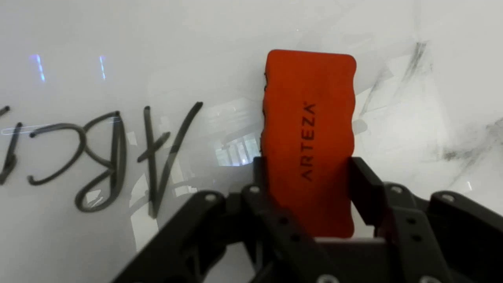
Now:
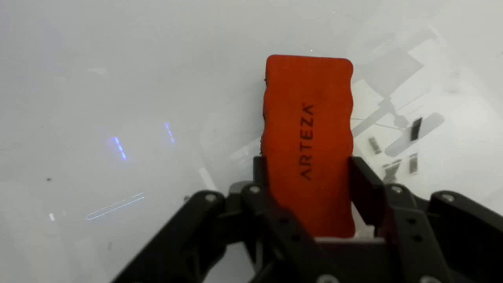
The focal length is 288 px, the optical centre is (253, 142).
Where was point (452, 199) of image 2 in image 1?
on the gripper
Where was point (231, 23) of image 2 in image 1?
out of view
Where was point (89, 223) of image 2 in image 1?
out of view
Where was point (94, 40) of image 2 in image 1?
out of view
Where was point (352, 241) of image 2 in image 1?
on the gripper
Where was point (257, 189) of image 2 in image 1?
on the gripper
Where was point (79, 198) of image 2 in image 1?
out of view
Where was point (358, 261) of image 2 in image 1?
on the gripper
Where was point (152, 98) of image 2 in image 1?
out of view
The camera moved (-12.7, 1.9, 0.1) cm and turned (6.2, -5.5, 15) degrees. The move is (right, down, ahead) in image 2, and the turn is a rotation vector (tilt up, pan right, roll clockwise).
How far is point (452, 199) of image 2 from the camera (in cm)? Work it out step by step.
Match in image 1: it moves with the camera, so can't triangulate
Depth ≈ 11.5 cm
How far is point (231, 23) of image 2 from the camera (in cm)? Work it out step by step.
Match in image 1: out of view, so can't triangulate
Depth ≈ 23.8 cm
